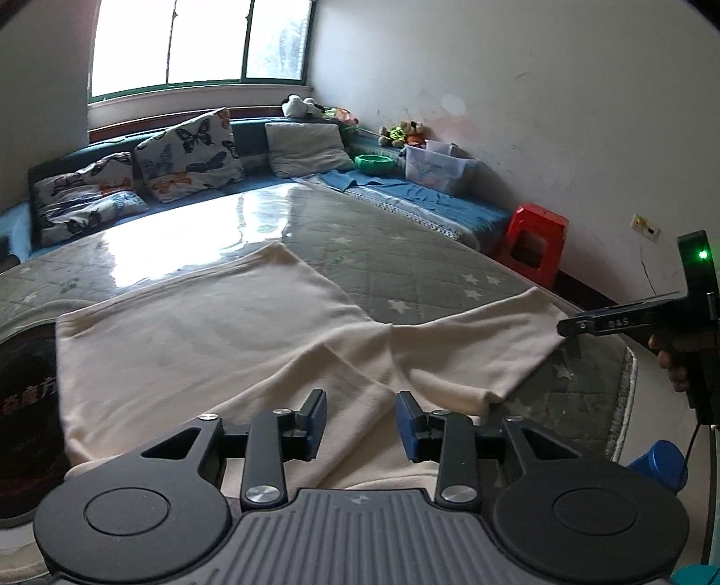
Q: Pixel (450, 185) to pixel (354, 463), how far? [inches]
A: 76.8 inches.
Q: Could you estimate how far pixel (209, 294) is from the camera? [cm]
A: 30.9 centimetres.
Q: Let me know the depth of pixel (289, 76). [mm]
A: 2656 millimetres.
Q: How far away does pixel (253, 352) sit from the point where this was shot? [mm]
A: 249 millimetres.
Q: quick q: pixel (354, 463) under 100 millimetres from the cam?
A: Nope.
